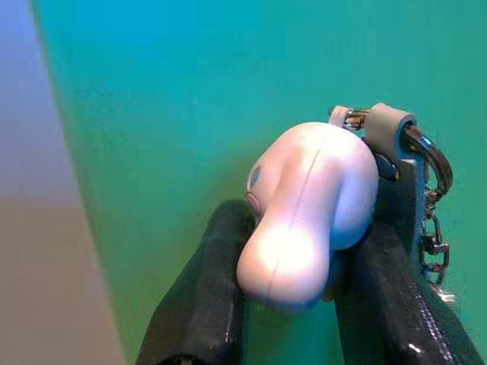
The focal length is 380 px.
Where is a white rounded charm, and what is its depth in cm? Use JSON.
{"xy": [311, 186], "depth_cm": 7.2}
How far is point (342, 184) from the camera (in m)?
0.075
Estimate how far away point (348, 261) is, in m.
0.079
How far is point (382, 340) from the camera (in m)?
0.061
